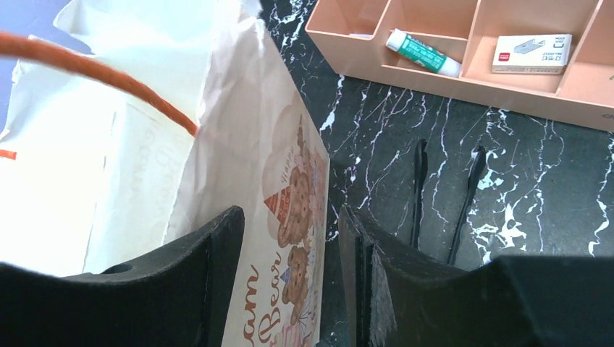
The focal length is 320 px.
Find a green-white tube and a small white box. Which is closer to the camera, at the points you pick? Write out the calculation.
Green-white tube: at (423, 52), depth ≈ 31.1 cm
Small white box: at (531, 52), depth ≈ 27.7 cm
Depths: 27.7 < 31.1
Answer: small white box
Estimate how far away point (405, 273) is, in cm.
6.5
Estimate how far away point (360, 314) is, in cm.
9.6
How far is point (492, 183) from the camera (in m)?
0.303
